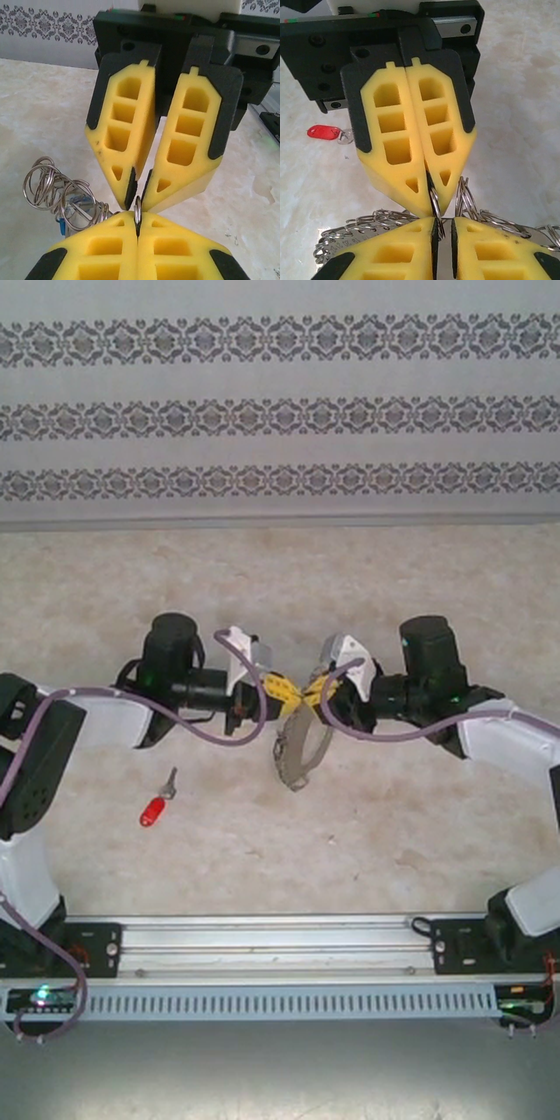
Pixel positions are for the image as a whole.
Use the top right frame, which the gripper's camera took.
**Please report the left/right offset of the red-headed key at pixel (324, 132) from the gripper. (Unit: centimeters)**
16.3 cm to the left

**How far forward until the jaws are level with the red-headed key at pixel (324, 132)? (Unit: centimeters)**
Approximately 21.6 cm

